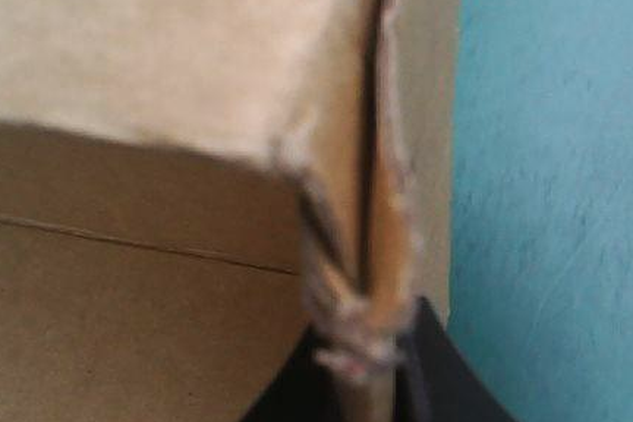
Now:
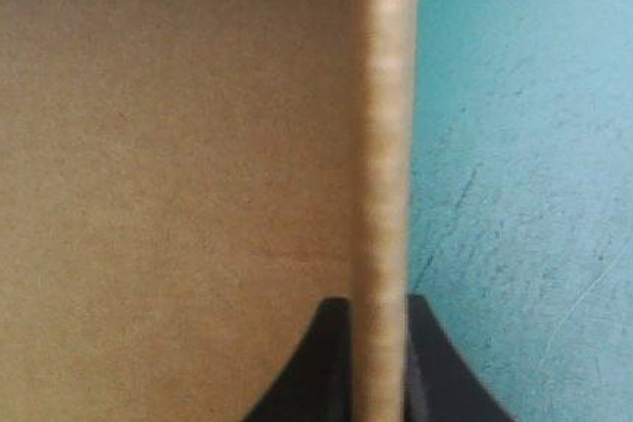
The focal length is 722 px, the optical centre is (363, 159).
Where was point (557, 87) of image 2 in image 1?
[519, 38]
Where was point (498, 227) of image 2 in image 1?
[471, 200]
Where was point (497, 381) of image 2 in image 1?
[486, 369]
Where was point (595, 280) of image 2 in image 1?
[581, 245]
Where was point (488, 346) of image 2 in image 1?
[473, 331]
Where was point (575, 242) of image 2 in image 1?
[555, 206]
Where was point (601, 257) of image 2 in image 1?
[585, 219]
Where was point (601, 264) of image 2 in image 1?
[586, 227]
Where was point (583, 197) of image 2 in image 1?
[560, 155]
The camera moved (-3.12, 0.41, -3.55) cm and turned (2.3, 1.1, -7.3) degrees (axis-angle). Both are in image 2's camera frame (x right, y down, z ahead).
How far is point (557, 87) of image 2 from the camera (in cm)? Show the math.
Match in image 1: (519, 38)
Lens distortion: small
Corrected for the turn = (519, 38) rotated by (-2.3, -1.1, 7.3) degrees = (516, 88)
Parallax in x = 516 - 557 = -41 px
Pixels from centre = 516 - 363 = 153 px
Depth = (focal length * move right - pixels from centre * move ahead) / parallax = (722 * (-3.12) - 153 * (-3.55)) / (-41) = (-2252.64 - (-543.15)) / (-41) = -1709.49 / (-41) = 41.7 cm
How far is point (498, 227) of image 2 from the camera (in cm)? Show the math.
Match in image 1: (471, 200)
Lens distortion: small
Corrected for the turn = (471, 200) rotated by (-2.3, -1.1, 7.3) degrees = (449, 241)
Parallax in x = 449 - 498 = -49 px
Pixels from centre = 449 - 363 = 86 px
Depth = (focal length * move right - pixels from centre * move ahead) / parallax = (722 * (-3.12) - 86 * (-3.55)) / (-49) = (-2252.64 - (-305.3)) / (-49) = -1947.34 / (-49) = 39.7 cm
